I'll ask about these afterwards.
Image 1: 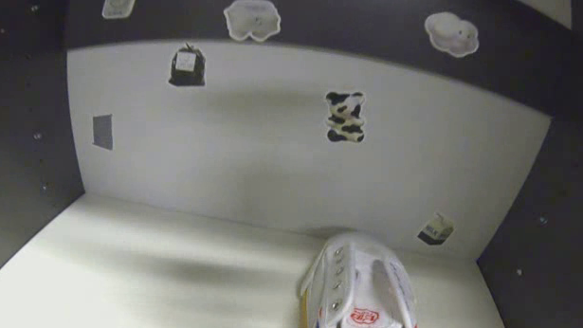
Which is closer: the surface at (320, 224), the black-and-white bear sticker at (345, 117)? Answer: the black-and-white bear sticker at (345, 117)
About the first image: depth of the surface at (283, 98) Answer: 10.3 in
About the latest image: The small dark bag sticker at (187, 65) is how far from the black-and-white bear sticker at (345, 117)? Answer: 6.0 in
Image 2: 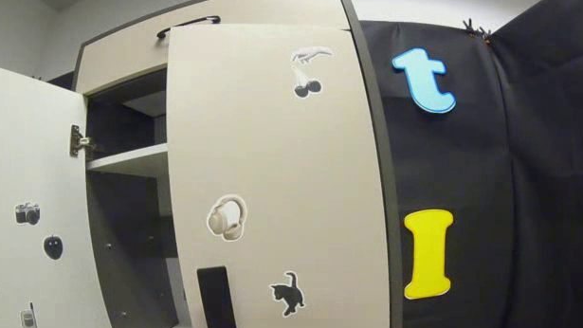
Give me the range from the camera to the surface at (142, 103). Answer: 24.9 in
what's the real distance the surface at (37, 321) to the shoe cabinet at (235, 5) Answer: 25.4 in
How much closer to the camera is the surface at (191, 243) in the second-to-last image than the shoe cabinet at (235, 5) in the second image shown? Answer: 7.6 in
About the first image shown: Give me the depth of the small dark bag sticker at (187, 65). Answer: 10.1 in
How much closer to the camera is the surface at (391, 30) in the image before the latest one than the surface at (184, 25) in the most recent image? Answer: 9.1 in
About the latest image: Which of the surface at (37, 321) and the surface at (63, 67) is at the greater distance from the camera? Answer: the surface at (63, 67)
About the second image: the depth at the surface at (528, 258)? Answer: 30.8 in
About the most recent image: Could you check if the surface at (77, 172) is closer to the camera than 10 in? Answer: nope
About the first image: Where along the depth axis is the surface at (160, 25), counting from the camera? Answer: 9.5 in
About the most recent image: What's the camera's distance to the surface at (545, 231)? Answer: 28.8 in
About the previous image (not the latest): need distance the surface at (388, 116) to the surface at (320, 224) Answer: 5.6 in
